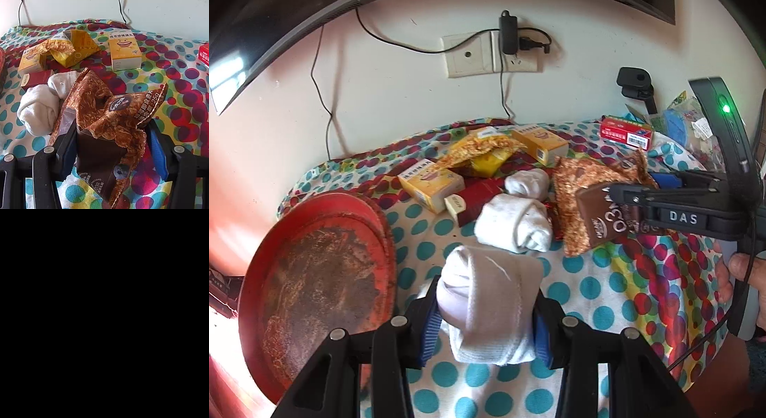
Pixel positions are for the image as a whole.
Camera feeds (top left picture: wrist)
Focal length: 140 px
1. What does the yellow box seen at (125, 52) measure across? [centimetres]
It measures about 5.1 centimetres.
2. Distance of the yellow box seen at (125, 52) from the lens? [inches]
9.3 inches or so.
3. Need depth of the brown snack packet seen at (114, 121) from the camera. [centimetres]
10.0 centimetres, roughly.
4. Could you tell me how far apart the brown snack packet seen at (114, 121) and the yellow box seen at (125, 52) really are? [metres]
It's about 0.161 metres.
